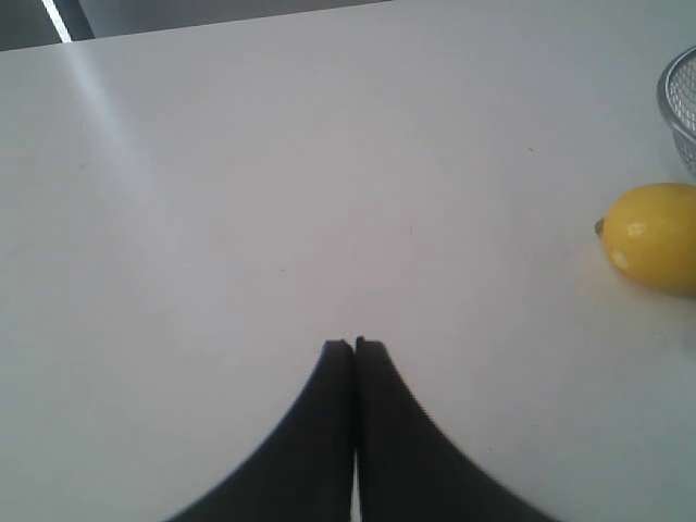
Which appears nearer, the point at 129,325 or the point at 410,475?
the point at 410,475

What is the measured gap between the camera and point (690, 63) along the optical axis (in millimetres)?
339

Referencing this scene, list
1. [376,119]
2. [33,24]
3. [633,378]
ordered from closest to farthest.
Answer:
[633,378] → [376,119] → [33,24]

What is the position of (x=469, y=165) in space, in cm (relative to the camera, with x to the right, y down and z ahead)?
(8.9, -5.2, 38.9)

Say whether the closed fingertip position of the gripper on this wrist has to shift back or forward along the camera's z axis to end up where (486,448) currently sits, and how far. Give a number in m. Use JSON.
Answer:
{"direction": "forward", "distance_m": 0.113}

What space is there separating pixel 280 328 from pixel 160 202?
164 millimetres

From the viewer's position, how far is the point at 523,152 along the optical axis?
393 mm

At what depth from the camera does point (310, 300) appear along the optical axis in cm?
30.8

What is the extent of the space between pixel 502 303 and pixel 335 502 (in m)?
0.24

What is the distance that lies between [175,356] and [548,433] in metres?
0.19

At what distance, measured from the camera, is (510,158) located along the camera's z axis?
0.39 m

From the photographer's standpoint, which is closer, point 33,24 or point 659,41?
point 659,41

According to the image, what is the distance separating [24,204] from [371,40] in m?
0.37

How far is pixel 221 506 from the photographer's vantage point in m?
0.06

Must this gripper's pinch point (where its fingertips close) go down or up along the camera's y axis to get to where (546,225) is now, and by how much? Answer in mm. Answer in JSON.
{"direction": "up", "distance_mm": 39}

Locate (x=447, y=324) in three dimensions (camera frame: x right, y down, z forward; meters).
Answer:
(0.054, 0.047, 0.284)

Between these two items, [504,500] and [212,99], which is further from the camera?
[212,99]

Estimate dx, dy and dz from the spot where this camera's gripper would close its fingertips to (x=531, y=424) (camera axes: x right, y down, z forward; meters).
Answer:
(0.080, 0.051, 0.119)

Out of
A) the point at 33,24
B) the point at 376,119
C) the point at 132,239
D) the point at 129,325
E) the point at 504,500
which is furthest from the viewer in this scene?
the point at 33,24

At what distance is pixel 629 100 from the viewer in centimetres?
43.0

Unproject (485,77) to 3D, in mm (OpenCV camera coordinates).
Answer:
(126, -145, 489)

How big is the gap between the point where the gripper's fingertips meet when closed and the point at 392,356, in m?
0.16

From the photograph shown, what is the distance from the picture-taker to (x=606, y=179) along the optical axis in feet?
1.18

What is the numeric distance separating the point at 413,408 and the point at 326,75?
0.48 metres

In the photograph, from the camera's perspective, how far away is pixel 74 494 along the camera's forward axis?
0.24 meters

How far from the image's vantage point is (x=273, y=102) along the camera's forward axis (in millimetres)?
500

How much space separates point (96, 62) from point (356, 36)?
11.95 inches
